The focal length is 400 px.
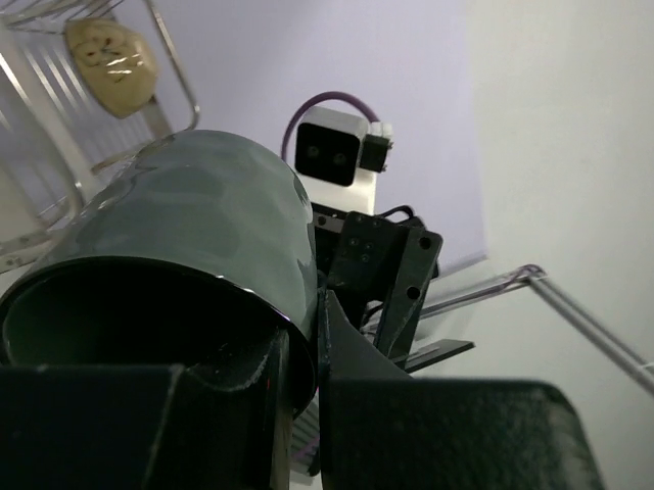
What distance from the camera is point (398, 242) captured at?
0.818 ft

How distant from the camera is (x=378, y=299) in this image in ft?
0.82

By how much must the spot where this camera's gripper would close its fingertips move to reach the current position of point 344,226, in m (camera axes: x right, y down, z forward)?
(0.018, -0.031, 0.105)

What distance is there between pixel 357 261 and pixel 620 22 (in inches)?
35.81

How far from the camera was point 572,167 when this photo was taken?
36.14 inches

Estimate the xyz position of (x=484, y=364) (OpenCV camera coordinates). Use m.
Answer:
(0.471, 0.347, 1.175)

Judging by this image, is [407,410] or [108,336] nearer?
[407,410]

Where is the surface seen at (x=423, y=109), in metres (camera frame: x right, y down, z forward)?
(0.187, -0.264, 0.761)

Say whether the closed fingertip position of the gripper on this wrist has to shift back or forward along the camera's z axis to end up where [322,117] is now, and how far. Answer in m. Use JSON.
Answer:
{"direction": "forward", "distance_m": 0.101}

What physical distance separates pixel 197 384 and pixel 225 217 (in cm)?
8.1

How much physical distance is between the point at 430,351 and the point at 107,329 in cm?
77.8

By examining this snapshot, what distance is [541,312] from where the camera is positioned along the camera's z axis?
3.704ft

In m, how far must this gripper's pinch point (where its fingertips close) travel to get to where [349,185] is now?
0.14

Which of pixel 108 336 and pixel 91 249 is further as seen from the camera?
pixel 108 336

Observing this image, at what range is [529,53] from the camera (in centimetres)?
77.8

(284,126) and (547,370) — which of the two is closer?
(284,126)

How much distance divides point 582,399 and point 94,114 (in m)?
1.62

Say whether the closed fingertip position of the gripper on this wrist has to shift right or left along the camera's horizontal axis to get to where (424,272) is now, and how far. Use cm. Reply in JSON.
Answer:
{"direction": "right", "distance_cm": 6.2}

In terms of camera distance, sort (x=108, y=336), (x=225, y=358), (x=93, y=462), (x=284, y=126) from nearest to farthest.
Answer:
(x=93, y=462) < (x=225, y=358) < (x=108, y=336) < (x=284, y=126)

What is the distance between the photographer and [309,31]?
0.66 meters

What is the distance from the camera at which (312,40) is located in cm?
66.6

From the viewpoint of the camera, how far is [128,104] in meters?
0.46

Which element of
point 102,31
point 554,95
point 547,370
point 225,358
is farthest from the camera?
point 547,370

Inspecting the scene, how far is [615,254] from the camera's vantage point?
1.07m

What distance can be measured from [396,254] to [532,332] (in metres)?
1.09

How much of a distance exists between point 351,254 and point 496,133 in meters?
0.72

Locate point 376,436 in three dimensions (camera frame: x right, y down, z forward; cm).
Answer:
(0.4, 1.4, 3.0)
